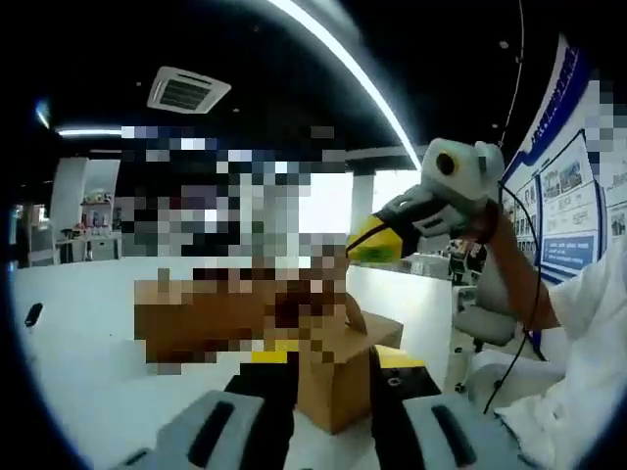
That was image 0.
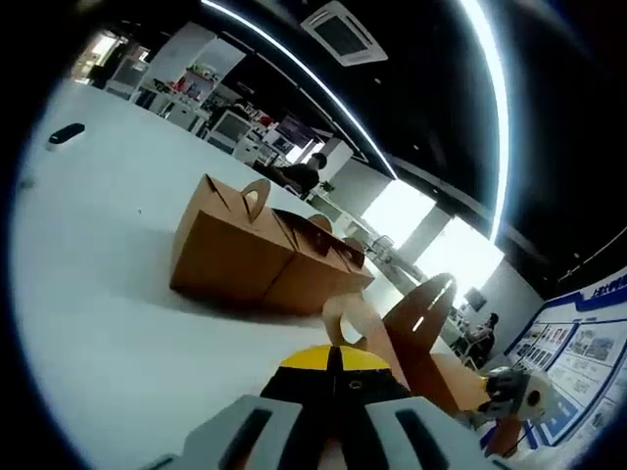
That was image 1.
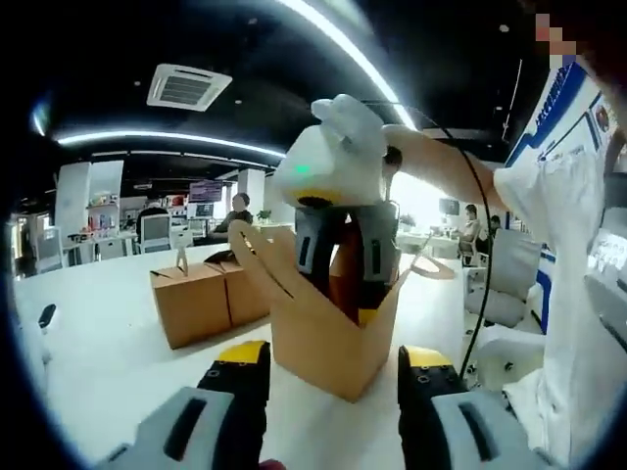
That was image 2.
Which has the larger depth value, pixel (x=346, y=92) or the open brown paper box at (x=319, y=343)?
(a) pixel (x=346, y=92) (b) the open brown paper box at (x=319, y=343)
a
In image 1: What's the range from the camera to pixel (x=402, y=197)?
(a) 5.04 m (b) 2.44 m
a
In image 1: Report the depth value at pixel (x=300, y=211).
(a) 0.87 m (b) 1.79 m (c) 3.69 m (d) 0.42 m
a
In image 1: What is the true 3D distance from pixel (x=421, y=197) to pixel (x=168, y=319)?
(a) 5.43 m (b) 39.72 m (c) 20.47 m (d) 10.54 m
a
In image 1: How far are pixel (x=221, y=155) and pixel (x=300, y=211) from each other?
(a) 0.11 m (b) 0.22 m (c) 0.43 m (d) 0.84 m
c
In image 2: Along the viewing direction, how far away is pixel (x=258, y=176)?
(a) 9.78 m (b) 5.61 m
b
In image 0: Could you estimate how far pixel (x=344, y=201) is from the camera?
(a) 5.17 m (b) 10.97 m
a
